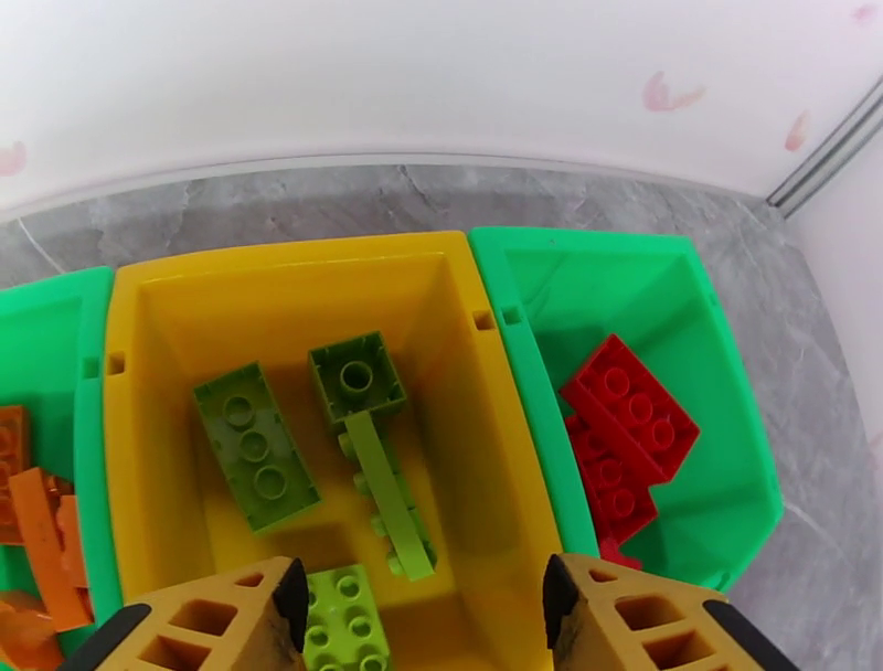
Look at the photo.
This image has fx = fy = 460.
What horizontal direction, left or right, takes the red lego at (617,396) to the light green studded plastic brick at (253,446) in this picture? left
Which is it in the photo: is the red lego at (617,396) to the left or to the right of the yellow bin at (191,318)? right
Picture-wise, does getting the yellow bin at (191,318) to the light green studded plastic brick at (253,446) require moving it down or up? down
